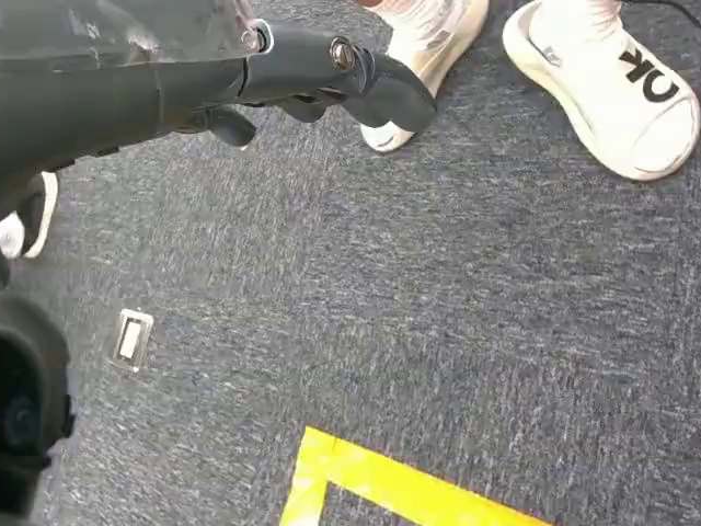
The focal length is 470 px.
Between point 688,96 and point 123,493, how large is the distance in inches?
42.19

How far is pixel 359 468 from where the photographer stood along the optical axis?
2.123 ft

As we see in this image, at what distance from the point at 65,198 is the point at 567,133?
1.267 metres

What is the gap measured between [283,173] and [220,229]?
6.75 inches

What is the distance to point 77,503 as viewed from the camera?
914 mm

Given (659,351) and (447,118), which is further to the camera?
(447,118)

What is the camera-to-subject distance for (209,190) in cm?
96.8

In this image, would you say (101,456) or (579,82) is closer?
(579,82)

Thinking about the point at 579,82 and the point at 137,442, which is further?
the point at 137,442

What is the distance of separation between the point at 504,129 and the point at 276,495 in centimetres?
63.5

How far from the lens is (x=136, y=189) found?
1.105 meters

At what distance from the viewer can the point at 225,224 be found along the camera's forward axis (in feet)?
3.010

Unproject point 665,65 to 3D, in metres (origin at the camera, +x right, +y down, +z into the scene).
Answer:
(0.388, -0.244, 0.599)

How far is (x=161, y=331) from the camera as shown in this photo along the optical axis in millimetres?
927

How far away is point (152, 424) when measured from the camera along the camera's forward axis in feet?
2.853

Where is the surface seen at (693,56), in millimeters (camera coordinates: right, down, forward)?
(413, -249, 586)

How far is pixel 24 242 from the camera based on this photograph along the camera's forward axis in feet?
4.152

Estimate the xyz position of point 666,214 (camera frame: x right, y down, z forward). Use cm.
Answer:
(36.1, -5.6, 55.6)

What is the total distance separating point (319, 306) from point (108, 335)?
559 millimetres

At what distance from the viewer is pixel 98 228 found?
114.8 cm

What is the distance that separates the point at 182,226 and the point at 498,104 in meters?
0.660
